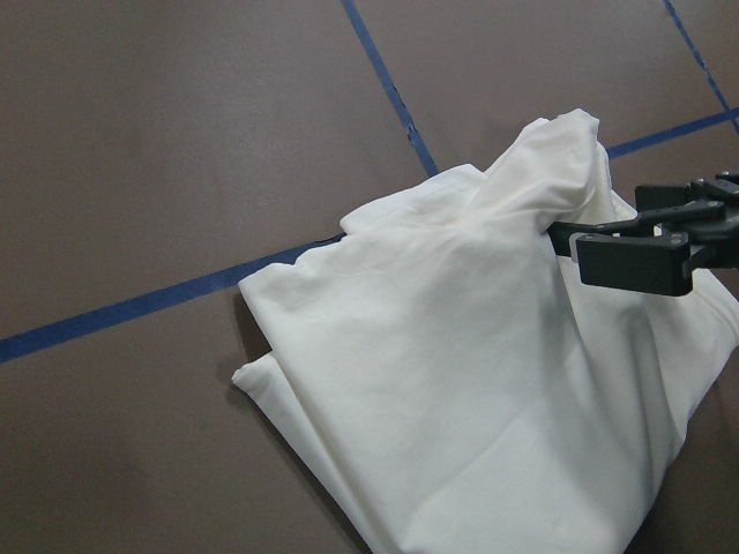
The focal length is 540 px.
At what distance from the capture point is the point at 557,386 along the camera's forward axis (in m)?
0.324

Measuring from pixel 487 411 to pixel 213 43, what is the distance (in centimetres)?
27.5

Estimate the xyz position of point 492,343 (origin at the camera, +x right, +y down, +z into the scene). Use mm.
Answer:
(72, 37, 314)

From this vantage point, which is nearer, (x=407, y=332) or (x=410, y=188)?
(x=407, y=332)

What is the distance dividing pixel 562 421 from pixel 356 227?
0.553 ft

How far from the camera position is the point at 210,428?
0.262 m

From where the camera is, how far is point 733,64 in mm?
597

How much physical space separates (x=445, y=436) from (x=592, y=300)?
0.430ft

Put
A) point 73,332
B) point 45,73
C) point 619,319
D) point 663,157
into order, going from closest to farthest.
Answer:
point 73,332 < point 45,73 < point 619,319 < point 663,157

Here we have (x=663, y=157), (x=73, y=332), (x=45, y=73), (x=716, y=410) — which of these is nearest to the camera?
(x=73, y=332)

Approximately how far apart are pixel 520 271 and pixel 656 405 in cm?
13.0

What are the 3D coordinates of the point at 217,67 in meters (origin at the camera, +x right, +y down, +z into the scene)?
(-0.092, -0.129, 0.325)

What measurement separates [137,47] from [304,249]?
150 millimetres

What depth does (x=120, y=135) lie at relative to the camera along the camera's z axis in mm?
288

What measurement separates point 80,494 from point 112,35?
24.4cm

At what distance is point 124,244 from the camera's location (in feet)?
0.893

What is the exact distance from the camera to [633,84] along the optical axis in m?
0.502

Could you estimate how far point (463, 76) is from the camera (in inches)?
16.18

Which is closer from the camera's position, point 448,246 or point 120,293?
point 120,293

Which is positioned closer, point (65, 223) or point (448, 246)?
point (65, 223)

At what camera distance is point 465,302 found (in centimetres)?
31.1

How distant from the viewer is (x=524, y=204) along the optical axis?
32.9 centimetres

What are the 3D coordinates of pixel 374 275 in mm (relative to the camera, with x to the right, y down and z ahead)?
(3, -3, 304)
